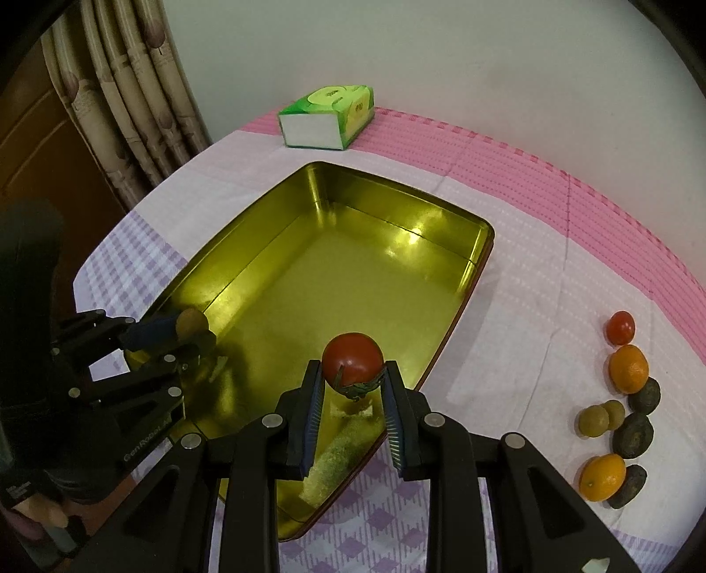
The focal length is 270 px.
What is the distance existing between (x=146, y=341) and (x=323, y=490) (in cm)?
15.1

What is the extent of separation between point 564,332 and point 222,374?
272 mm

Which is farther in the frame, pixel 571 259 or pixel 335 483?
pixel 571 259

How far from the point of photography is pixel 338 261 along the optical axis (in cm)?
22.3

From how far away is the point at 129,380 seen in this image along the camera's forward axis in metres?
0.09

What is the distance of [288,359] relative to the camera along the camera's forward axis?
0.605ft

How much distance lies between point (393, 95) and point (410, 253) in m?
0.34

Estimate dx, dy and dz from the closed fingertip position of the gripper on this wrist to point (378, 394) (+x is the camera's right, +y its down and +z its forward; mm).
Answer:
(16, 24, 37)

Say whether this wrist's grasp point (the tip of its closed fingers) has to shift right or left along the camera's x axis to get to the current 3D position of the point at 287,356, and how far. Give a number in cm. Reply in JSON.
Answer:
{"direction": "left", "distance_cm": 4.7}

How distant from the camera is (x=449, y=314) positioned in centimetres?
18.9

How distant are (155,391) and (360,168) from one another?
303mm

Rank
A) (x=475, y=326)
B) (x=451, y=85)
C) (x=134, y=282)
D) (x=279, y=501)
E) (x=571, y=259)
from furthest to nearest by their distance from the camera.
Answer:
(x=451, y=85), (x=134, y=282), (x=571, y=259), (x=475, y=326), (x=279, y=501)

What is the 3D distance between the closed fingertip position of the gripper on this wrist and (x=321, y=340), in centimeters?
6.5

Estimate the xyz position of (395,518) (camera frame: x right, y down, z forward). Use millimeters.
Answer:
(27, 132, 124)

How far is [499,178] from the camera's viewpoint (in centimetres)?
27.2

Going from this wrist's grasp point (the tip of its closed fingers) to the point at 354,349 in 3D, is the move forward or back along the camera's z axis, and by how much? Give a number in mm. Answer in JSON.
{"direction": "back", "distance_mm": 18}

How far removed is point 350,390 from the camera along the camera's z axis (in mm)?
110

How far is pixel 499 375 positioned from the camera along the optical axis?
6.43 inches

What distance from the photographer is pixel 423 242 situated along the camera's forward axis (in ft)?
0.74

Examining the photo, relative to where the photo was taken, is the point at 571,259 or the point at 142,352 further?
the point at 571,259

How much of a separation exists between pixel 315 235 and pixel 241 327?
10.4cm

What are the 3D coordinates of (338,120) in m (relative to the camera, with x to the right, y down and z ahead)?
(-0.016, -0.225, 0.289)

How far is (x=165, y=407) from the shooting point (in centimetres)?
9.4

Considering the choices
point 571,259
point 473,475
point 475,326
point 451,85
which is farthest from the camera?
point 451,85

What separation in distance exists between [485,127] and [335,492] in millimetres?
462

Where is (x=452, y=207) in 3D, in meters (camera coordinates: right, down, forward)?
(0.074, -0.067, 0.182)
